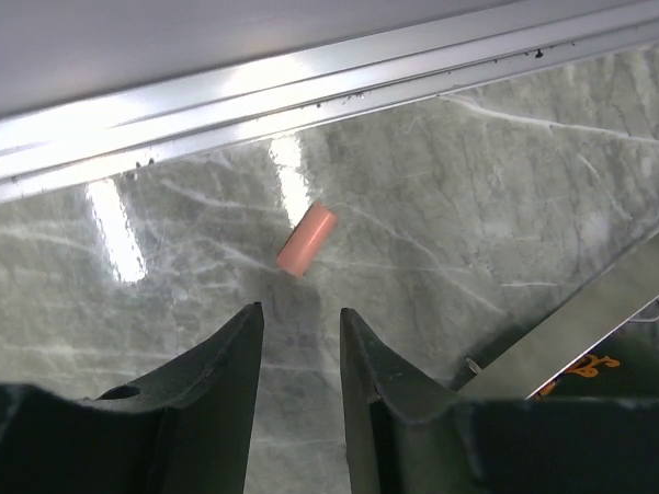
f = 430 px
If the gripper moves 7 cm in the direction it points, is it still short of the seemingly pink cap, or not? Nope.
